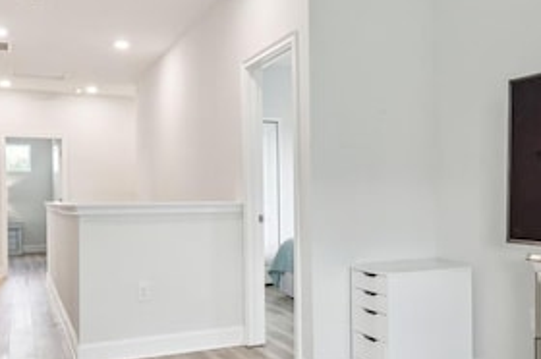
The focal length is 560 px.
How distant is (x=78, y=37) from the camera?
5.92 m

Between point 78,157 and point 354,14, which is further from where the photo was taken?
point 78,157

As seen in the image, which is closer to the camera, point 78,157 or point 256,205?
point 256,205

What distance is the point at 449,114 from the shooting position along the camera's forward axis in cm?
330

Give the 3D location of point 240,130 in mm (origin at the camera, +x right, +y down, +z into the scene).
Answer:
(-201, -351, 4255)

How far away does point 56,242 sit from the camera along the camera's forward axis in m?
5.61

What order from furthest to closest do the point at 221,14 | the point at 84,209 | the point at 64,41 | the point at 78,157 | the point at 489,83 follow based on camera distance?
the point at 78,157 → the point at 64,41 → the point at 221,14 → the point at 84,209 → the point at 489,83

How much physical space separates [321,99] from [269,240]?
3.88 metres

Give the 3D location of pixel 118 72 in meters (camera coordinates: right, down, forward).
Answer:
(-1.89, -1.33, 7.53)

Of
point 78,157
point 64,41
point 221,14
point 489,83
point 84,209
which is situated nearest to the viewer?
point 489,83

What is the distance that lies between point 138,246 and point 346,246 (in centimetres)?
149

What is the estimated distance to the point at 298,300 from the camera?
333 cm

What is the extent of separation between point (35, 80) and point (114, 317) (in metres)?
5.18

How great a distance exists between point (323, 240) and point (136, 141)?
606 centimetres

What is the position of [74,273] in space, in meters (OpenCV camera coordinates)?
(-1.32, 0.66, 3.98)

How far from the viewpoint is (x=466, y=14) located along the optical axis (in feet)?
10.5

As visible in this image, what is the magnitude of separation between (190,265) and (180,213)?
372 mm

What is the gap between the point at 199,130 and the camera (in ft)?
17.5

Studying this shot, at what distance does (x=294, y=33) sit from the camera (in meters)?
3.39

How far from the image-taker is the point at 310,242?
3166 mm

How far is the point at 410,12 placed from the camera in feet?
11.3

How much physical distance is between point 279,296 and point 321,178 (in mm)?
3016

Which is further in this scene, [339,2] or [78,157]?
[78,157]
